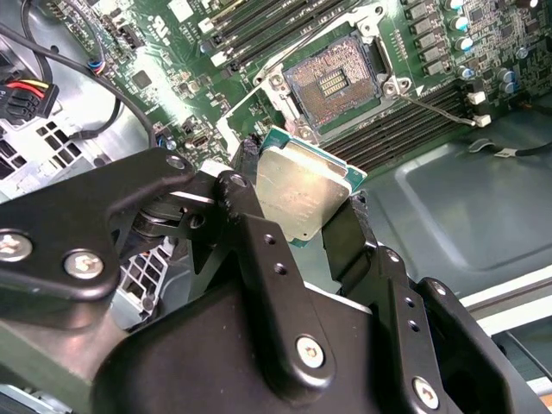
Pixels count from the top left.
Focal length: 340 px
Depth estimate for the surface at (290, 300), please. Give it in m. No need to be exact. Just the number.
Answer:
0.07
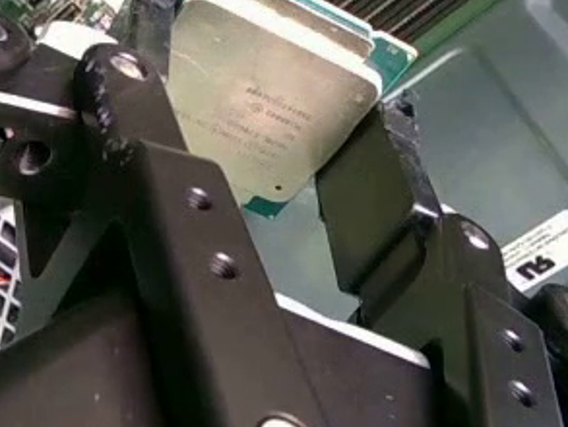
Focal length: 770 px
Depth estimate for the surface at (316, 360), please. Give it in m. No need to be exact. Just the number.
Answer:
0.09
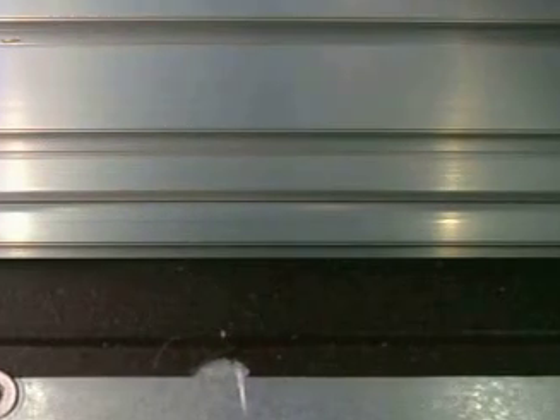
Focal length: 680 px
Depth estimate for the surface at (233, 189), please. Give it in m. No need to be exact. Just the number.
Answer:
0.24
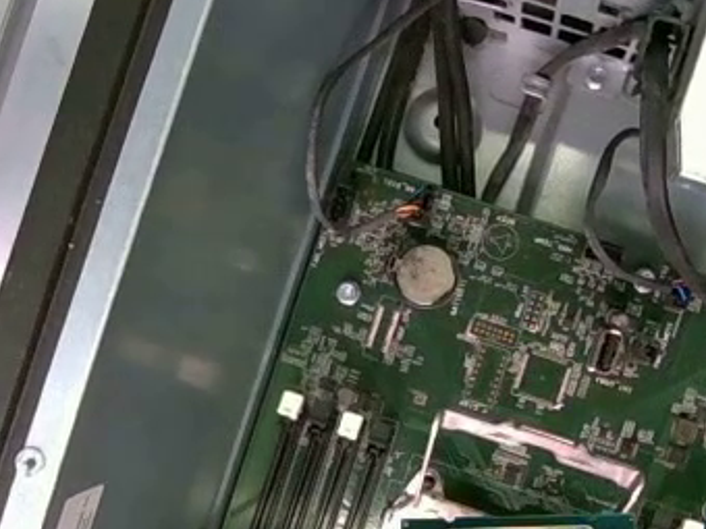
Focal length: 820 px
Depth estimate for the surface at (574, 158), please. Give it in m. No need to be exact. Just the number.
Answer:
0.29
